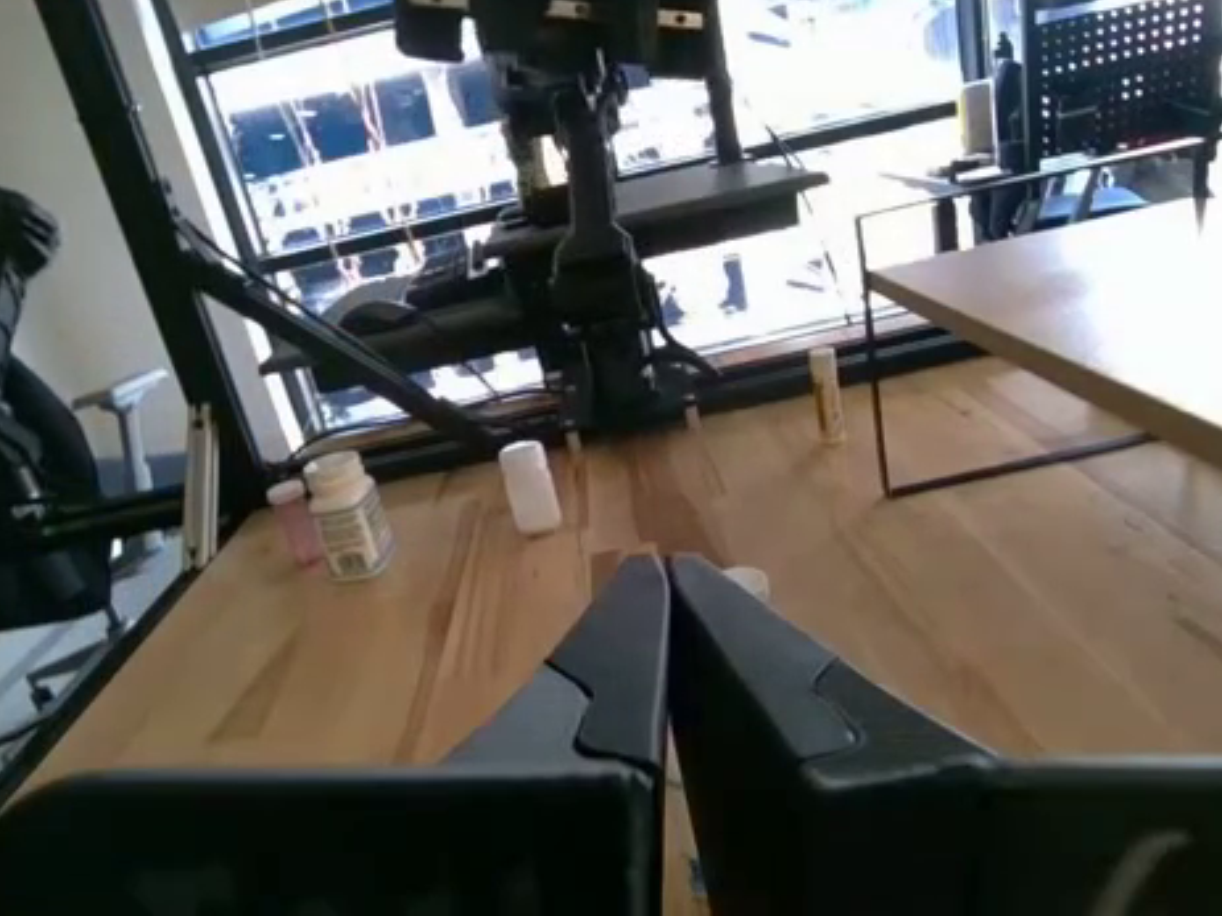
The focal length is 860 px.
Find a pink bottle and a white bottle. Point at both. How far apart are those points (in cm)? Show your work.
Pink bottle: at (291, 508), depth ~ 63.0 cm
White bottle: at (354, 534), depth ~ 58.5 cm
Offset in the image plane ~ 6.1 cm
Depth offset = 63.0 - 58.5 = 4.5 cm
Straight-line distance = sqrt(offset in the image plane**2 + depth offset**2) = sqrt(6.1**2 + 4.5**2) = 7.6 cm
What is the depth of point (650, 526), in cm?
58.0
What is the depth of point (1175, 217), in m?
0.442
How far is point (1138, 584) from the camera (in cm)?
40.7
